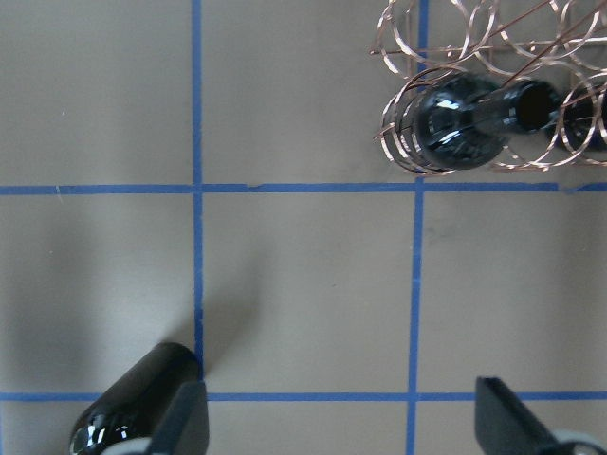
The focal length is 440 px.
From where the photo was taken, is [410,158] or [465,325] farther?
[465,325]

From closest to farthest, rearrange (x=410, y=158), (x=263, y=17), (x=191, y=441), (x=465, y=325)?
(x=191, y=441) → (x=410, y=158) → (x=263, y=17) → (x=465, y=325)

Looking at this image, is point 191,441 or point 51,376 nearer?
point 191,441

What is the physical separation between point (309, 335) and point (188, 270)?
6.09 inches

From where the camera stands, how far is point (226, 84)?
472 millimetres

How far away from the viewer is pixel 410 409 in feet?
1.66

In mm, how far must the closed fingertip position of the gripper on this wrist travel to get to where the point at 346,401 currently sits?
374

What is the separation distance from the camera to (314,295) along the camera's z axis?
19.41 inches

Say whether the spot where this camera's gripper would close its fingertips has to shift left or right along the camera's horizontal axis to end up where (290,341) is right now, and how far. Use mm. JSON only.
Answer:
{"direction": "left", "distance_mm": 32}

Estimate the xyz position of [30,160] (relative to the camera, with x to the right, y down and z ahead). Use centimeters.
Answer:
(-30.6, -7.1, 48.1)

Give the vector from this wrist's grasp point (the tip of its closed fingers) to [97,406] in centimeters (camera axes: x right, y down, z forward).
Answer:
(-18.6, 9.0, 20.2)

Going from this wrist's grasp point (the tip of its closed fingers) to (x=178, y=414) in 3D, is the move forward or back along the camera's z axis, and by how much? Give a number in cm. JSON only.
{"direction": "back", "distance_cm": 3.8}

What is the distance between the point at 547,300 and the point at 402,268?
168 mm

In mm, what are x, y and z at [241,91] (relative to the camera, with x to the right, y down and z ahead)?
(-73, -144, 472)

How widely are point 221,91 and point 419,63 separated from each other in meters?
0.21

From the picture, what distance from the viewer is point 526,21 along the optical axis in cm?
46.3

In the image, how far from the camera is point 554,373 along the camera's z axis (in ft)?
1.64

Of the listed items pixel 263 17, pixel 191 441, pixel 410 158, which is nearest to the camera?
pixel 191 441

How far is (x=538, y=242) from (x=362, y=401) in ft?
0.88

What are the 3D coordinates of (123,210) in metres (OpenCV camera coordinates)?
(-0.205, -0.015, 0.485)

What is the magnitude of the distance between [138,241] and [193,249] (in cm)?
6.2

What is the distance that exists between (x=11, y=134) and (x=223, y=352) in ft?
1.10

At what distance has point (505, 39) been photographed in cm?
46.3

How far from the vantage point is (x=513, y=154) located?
0.47m

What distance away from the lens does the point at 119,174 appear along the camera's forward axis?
1.579 feet

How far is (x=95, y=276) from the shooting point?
0.49m
